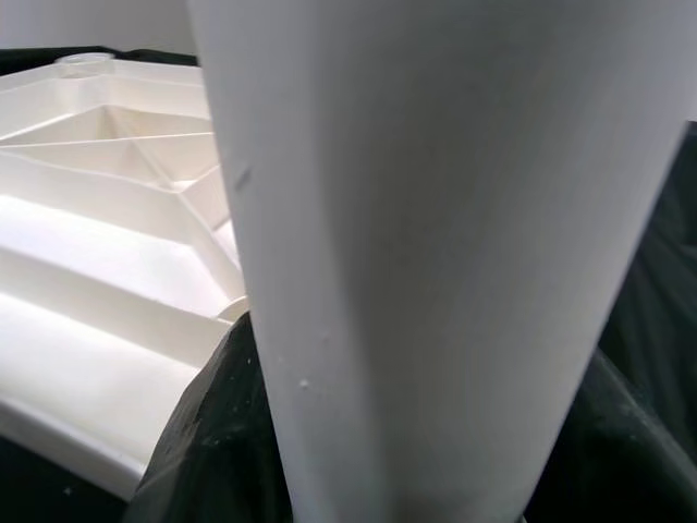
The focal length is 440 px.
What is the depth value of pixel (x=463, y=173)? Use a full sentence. The estimated depth of pixel (x=463, y=173) from the camera is 1.9 inches.
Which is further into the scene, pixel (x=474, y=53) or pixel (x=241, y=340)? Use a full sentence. Of pixel (x=474, y=53) and pixel (x=241, y=340), the one sitting further away is pixel (x=241, y=340).
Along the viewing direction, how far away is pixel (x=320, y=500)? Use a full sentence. From the look of it, pixel (x=320, y=500) is 2.4 inches from the camera.
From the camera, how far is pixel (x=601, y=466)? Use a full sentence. Pixel (x=601, y=466) sits 2.2 inches from the camera.
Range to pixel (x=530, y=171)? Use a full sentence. The estimated depth of pixel (x=530, y=171) from the camera is 1.9 inches.
